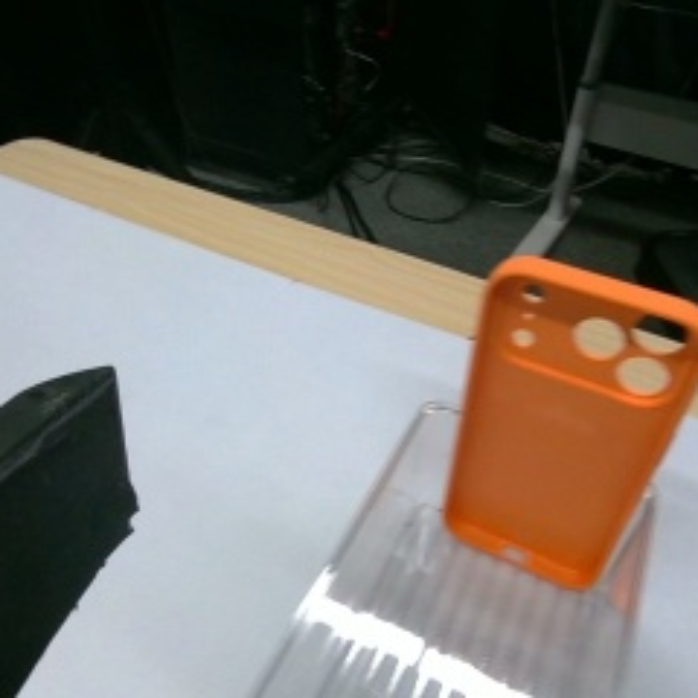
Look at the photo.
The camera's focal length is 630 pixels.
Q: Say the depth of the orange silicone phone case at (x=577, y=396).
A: 233 mm.
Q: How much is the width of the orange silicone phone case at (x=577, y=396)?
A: 75 mm.
